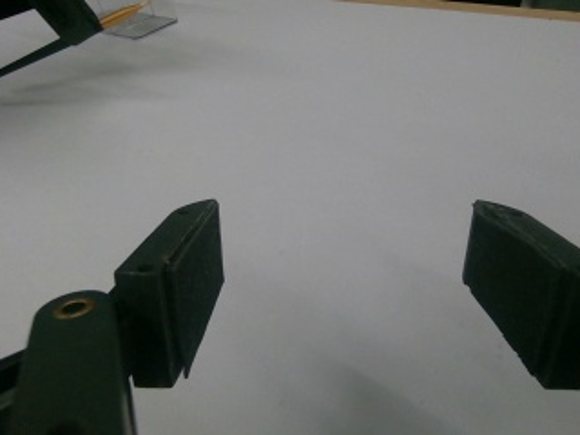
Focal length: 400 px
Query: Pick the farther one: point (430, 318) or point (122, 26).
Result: point (122, 26)
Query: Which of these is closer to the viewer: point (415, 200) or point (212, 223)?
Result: point (212, 223)
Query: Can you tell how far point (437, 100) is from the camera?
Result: 10.0 inches
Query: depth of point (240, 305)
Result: 6.2 inches
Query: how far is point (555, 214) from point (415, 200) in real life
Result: 2.4 inches
